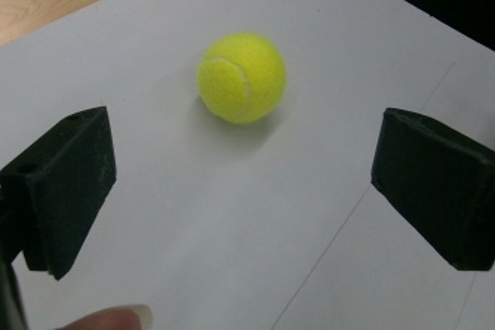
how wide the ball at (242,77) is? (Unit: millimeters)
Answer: Best guess: 63 mm.
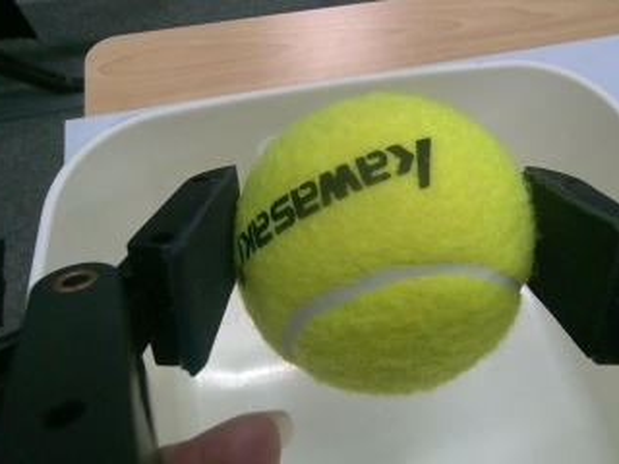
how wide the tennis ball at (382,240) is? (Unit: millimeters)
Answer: Best guess: 66 mm.
